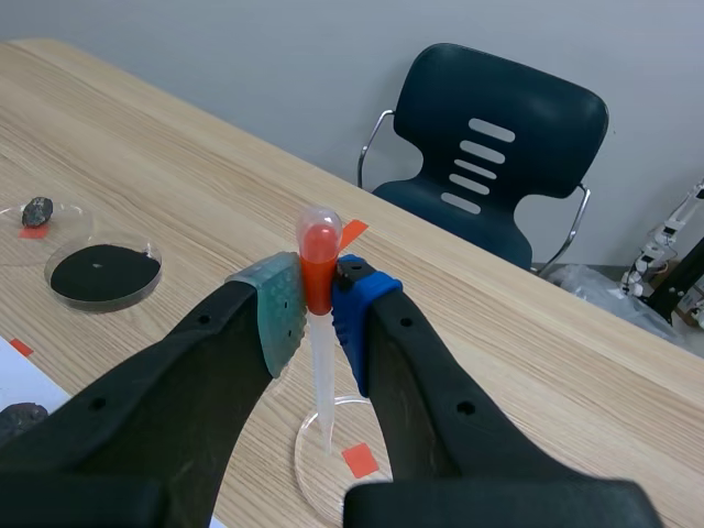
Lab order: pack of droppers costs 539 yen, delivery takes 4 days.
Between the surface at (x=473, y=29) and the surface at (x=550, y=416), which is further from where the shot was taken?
surface at (x=473, y=29)
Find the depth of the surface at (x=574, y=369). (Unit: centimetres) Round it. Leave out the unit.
40
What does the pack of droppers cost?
The pack of droppers costs 539 yen.
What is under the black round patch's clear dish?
The clear dish is on the wooden table.
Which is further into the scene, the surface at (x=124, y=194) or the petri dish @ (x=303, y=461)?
surface at (x=124, y=194)
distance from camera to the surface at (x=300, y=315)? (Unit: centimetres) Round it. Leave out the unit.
13
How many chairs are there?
One chair.
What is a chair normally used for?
A chair is normally used for sitting on.
